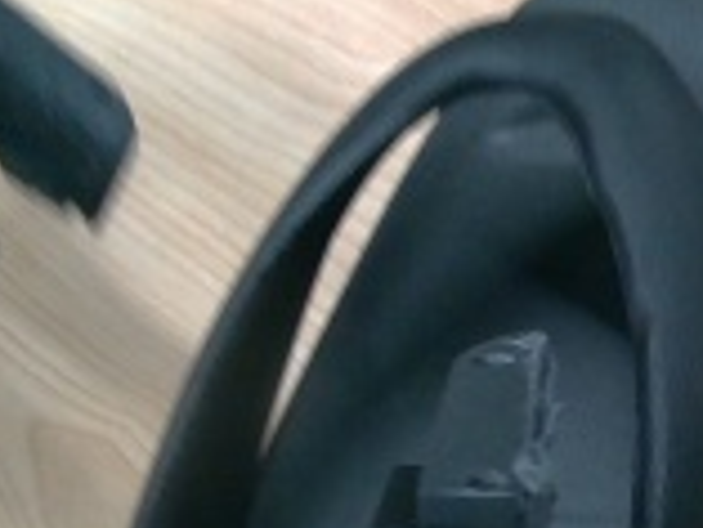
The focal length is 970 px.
- point [158, 149] camera range: 30 cm
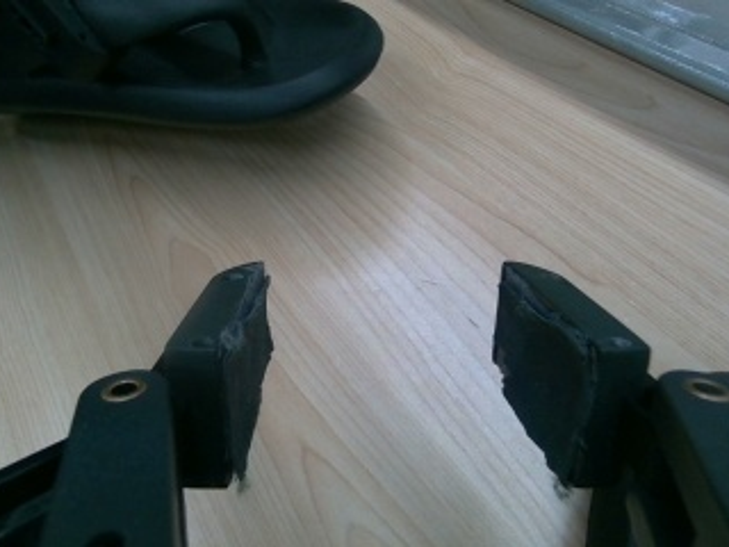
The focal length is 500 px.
- point [639, 463] camera range: 7 cm
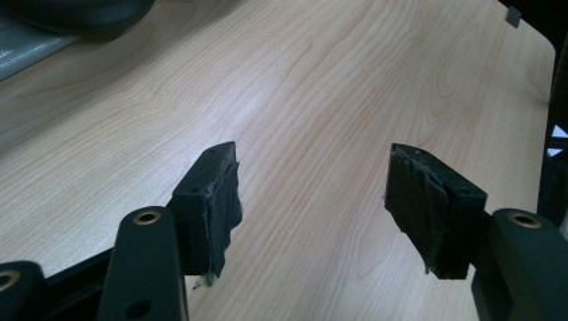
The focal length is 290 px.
- point [111, 38] camera range: 20 cm
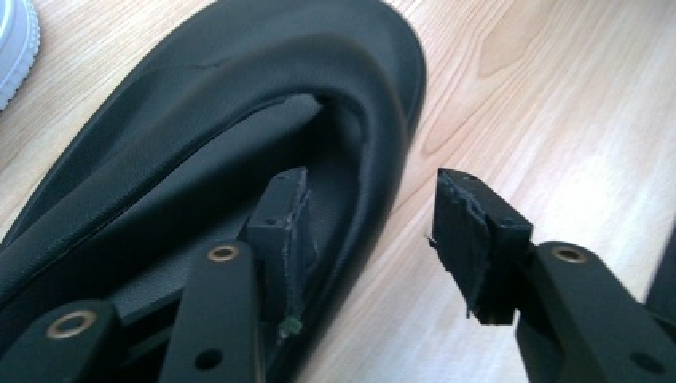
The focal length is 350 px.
- point [592, 99] camera range: 19 cm
